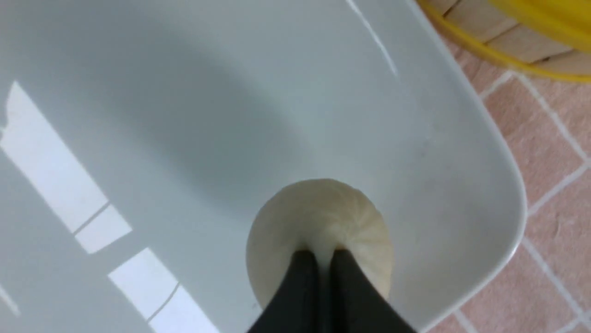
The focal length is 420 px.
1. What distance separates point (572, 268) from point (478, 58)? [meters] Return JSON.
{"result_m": 0.099}
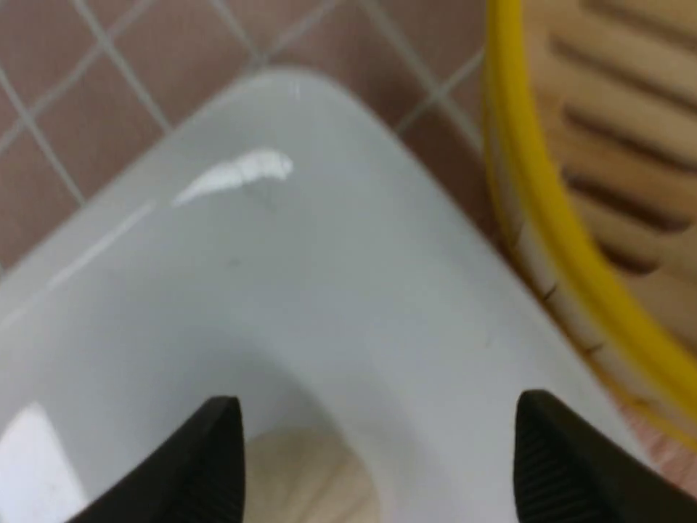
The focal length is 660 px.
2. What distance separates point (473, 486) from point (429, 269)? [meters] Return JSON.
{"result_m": 0.067}
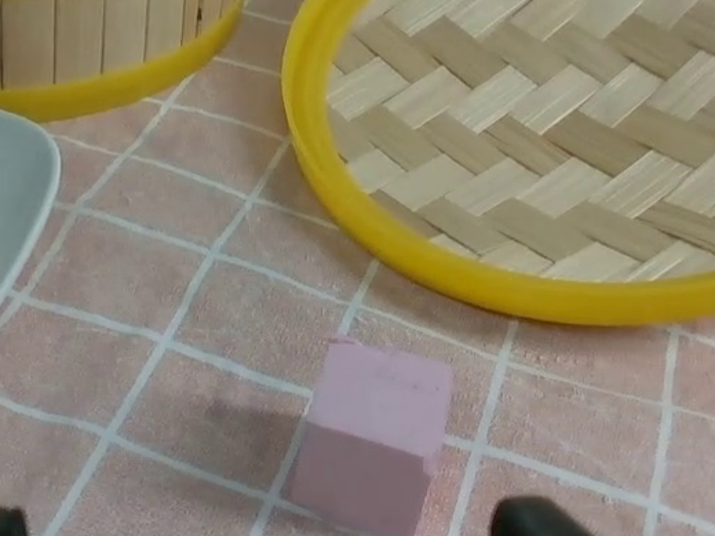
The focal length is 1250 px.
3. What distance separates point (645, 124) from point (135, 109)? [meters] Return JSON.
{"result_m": 0.184}
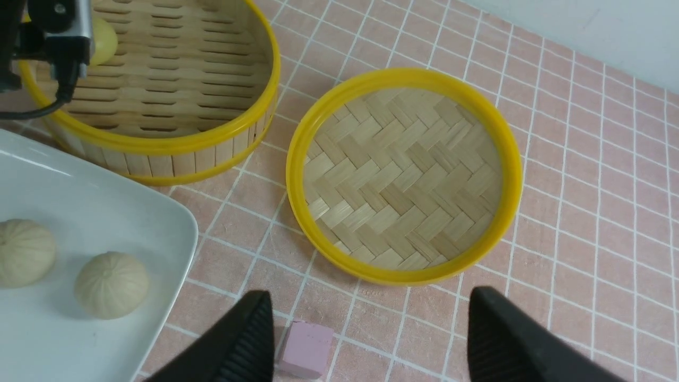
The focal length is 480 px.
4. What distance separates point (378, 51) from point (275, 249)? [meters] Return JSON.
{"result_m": 0.298}
